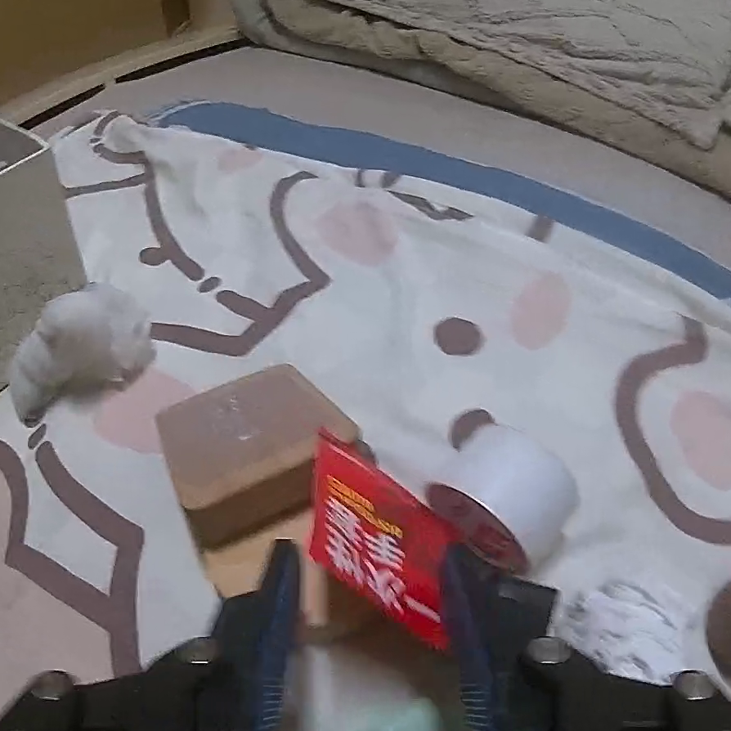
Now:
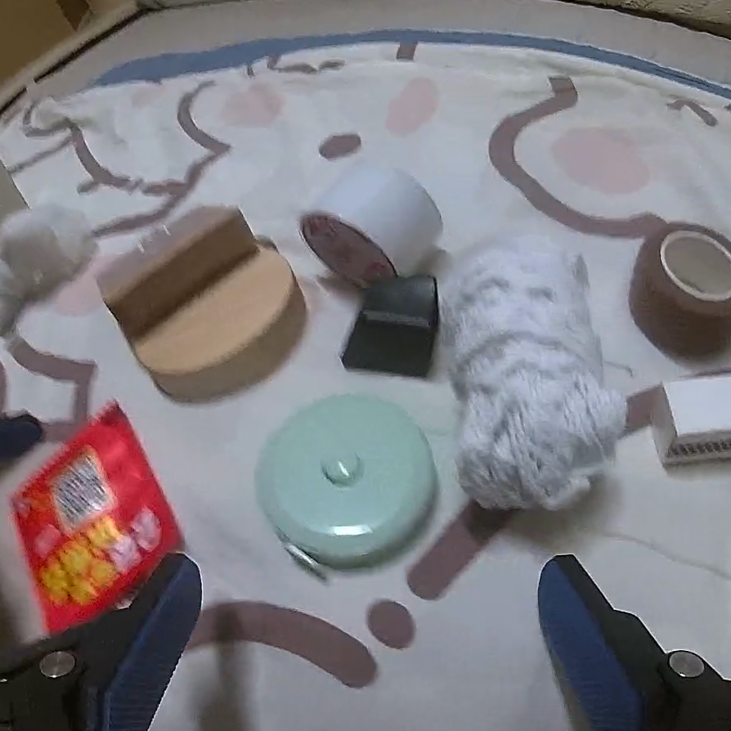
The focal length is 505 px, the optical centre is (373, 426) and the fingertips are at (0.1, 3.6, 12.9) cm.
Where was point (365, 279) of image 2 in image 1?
[481, 547]
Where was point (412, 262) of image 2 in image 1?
[541, 554]
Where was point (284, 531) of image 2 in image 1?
out of view
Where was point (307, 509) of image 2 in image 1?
out of view
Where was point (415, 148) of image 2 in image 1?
[540, 371]
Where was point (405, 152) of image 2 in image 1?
[529, 373]
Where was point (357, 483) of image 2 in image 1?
out of view
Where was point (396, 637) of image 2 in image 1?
out of view
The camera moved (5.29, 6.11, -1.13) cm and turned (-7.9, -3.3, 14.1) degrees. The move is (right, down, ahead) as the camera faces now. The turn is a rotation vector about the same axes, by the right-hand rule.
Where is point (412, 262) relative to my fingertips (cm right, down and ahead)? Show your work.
In image 1: (541, 554)
Lens distortion: small
Without the rotation = (541, 554) rotated by (7.9, 3.3, -14.1) degrees = (588, 437)
Parallax in x = 588 - 412 = 176 px
Pixels from centre = 588 - 373 = 215 px
Depth = (focal length * move right - pixels from centre * move ahead) / parallax = (505 * 5.29 - 215 * (-1.13)) / 176 = (2671.45 - (-242.95)) / 176 = 2914.4 / 176 = 16.6 cm
Right of the camera ≈ 1.3 cm
Down from the camera ≈ -5.6 cm
Offset = (right, down, depth) - fingertips = (1.3, -5.6, 16.6) - (0.1, 3.6, 12.9) = (1.2, -9.2, 3.7) cm
Between the fingers? no
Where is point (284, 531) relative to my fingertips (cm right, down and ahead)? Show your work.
In image 1: out of view, so can't triangulate
Depth by eye ≈ 13.2 cm
Right of the camera = (x - centre x) * depth / focal length = (284 - 373) * 13.2 / 505 = -2.3 cm
Down from the camera = (y - centre y) * depth / focal length = (531 - 426) * 13.2 / 505 = 2.7 cm
Offset = (right, down, depth) - fingertips = (-2.3, 2.7, 13.2) - (0.1, 3.6, 12.9) = (-2.4, -0.9, 0.3) cm
Between the fingers? maybe
